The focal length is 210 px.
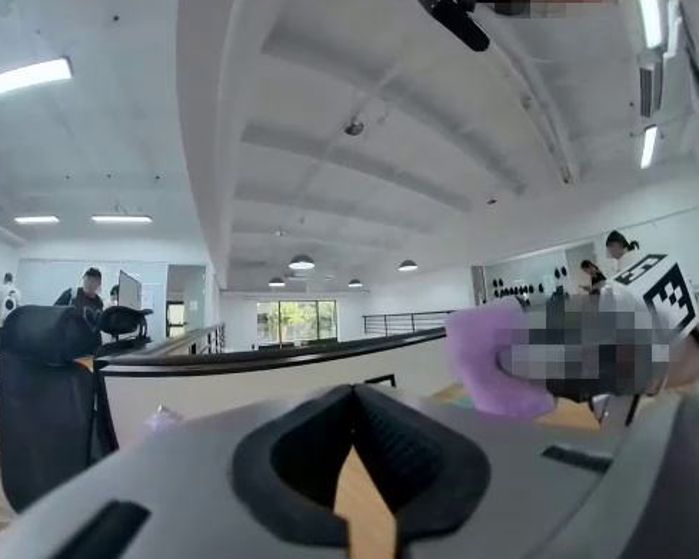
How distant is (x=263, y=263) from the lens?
596.5cm

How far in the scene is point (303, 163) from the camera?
10.415 feet

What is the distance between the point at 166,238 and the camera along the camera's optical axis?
366.4 centimetres

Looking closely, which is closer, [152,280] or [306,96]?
[306,96]

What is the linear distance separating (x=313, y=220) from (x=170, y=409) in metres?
4.732

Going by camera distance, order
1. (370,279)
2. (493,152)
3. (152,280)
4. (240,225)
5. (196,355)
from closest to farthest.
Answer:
(196,355), (493,152), (152,280), (240,225), (370,279)

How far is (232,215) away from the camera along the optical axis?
13.435 feet

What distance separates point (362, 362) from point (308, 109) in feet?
9.704

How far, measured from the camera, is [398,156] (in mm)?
3208

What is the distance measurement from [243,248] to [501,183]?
20.223 feet

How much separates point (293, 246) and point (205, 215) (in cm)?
380.8

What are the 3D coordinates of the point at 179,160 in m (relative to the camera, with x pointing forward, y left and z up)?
(2.495, 2.560, 1.796)

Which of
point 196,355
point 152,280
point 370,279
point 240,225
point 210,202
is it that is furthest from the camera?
point 370,279

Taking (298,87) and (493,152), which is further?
(493,152)

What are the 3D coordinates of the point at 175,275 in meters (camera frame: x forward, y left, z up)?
(3.759, 3.627, 0.093)

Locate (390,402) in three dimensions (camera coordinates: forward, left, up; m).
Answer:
(0.089, -0.019, -0.056)

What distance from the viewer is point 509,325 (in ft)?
0.604

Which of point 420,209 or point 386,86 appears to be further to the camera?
point 420,209

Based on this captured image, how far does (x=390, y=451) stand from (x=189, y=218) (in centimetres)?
522.2

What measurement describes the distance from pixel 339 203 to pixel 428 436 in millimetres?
4624

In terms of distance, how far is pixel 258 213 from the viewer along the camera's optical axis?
4.225 meters

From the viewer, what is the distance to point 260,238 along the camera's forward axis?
197.77 inches

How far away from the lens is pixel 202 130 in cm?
93.6
